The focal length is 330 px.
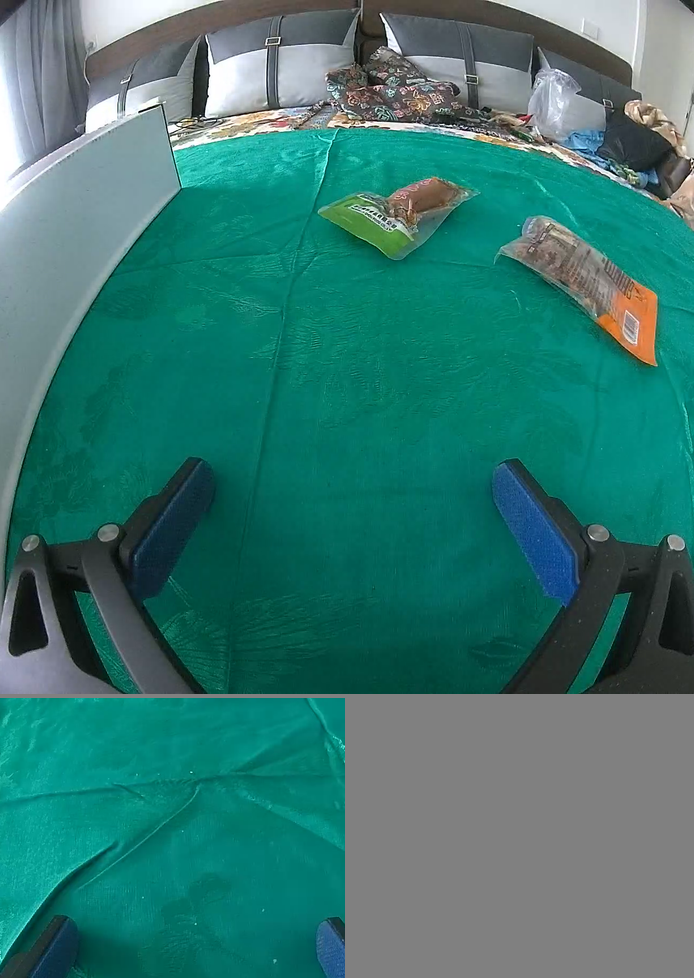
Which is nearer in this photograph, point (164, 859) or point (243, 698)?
point (164, 859)

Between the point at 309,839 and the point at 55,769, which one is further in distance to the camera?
the point at 55,769

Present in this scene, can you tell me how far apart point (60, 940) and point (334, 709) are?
21.4cm

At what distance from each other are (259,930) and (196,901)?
2.6cm

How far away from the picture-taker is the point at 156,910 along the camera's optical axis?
119 mm

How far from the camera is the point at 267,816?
0.141 meters

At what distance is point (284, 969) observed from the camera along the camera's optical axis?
4.00 inches

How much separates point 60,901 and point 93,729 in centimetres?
11.4

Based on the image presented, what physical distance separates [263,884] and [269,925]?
1.7cm

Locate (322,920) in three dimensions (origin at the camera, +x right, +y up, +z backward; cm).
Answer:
(5.6, -3.1, -11.1)

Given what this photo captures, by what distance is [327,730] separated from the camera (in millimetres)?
178

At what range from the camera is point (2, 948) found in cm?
11.1

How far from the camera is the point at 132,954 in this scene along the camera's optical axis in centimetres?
10.9

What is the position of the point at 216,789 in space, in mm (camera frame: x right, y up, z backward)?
(21, 23, -152)

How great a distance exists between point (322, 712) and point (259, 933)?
15.8 cm

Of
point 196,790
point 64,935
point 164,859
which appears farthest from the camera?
point 196,790

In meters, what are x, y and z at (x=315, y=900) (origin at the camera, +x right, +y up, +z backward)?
(0.055, -0.025, -0.115)

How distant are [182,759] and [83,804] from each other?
2.21 inches

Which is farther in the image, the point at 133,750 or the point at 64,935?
the point at 133,750

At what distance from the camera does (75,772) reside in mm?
167

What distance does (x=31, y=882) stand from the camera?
0.129 meters

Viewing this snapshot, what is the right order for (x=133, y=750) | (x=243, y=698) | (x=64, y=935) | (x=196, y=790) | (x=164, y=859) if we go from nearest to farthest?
(x=64, y=935) → (x=164, y=859) → (x=196, y=790) → (x=133, y=750) → (x=243, y=698)

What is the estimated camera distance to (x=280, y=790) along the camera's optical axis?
150 millimetres
